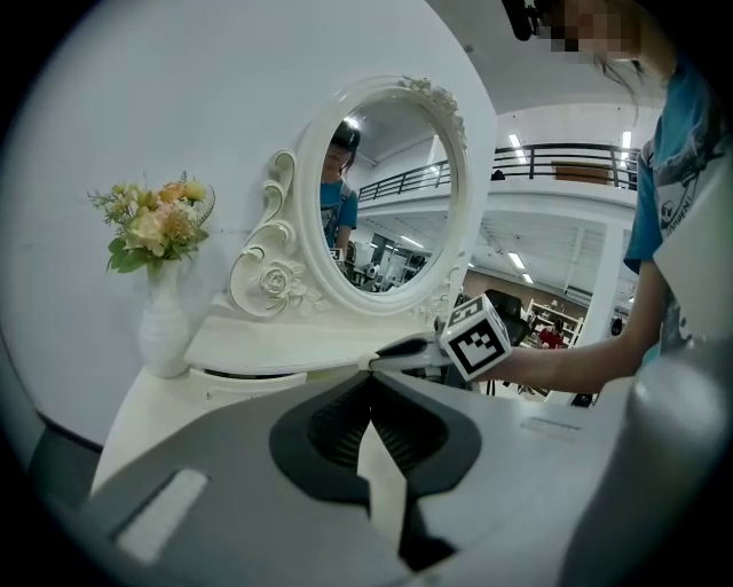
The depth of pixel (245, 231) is 26.5 cm.
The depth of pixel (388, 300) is 46.3 cm.
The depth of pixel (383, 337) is 45.3 cm.
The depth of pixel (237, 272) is 26.4 cm.
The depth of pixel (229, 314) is 27.6 cm.
